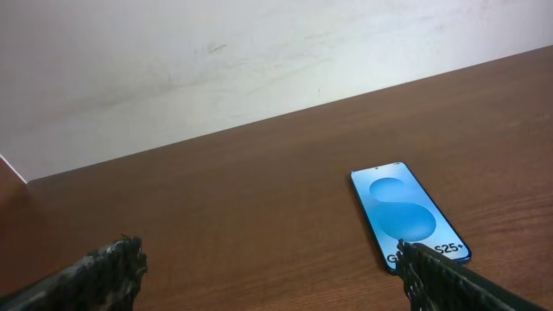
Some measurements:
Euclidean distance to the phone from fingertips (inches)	9.9
